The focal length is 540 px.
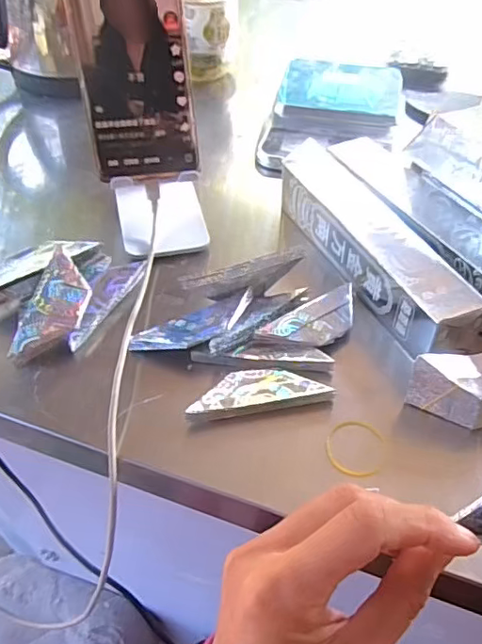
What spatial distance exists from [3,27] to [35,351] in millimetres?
390

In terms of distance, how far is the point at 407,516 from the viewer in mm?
178

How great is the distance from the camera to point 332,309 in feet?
1.207

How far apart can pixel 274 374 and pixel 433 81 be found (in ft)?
1.500

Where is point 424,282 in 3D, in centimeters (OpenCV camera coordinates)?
(11.7, -2.4, 34.2)

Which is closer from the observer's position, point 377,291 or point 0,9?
point 377,291

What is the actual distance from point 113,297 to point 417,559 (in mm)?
268

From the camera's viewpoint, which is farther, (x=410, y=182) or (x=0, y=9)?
(x=0, y=9)

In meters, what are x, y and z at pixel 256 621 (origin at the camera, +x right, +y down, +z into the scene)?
(0.005, 0.104, 0.178)

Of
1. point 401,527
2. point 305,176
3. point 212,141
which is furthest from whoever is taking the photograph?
point 212,141

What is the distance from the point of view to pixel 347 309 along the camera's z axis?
371 millimetres

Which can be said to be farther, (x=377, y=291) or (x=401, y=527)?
(x=377, y=291)

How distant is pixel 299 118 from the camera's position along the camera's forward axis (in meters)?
0.543

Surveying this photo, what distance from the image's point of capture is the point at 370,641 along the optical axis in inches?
7.26

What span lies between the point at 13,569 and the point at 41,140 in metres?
0.496

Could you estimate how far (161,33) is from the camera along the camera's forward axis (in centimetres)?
39.2

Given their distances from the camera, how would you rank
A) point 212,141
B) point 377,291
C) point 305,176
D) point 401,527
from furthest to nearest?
point 212,141 → point 305,176 → point 377,291 → point 401,527

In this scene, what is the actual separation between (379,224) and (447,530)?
252 millimetres

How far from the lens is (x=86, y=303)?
14.41 inches

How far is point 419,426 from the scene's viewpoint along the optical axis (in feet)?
1.068

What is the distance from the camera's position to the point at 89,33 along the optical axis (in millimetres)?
387

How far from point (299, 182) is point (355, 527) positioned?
303 mm

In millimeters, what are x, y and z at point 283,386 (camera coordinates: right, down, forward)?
(26, 40, 324)
